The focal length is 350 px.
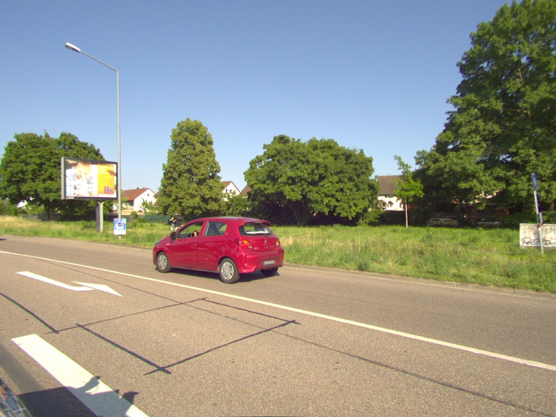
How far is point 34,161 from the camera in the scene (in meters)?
50.4

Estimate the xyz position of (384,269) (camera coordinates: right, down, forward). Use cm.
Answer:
(271, 150, 892)

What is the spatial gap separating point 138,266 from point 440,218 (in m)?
40.6

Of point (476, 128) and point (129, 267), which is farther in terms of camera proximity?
point (476, 128)

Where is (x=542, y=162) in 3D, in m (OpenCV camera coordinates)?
(20.43, -3.42, 27.44)

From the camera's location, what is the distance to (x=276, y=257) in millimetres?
6830

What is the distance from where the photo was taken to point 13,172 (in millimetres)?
49642

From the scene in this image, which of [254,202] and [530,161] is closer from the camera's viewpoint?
[530,161]

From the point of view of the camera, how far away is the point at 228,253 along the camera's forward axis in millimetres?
7508

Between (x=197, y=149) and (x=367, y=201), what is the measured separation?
2382 centimetres

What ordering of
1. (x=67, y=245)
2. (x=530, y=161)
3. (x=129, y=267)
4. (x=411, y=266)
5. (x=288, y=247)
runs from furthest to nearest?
1. (x=530, y=161)
2. (x=67, y=245)
3. (x=129, y=267)
4. (x=411, y=266)
5. (x=288, y=247)

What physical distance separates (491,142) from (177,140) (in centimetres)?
3671

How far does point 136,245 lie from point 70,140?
51.0 metres

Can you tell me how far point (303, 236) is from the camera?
732cm

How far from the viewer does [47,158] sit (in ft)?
170

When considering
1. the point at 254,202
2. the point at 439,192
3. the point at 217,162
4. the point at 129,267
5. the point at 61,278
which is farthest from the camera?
the point at 217,162

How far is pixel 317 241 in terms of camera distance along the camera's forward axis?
7.55m

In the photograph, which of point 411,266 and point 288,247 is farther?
point 411,266

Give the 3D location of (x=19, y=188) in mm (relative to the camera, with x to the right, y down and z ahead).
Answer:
(-39045, -2966, 51140)

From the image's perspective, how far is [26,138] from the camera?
55516mm

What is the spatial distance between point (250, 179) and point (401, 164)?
16.1m

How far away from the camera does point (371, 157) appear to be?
132 ft

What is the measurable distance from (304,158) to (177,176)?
67.7 ft
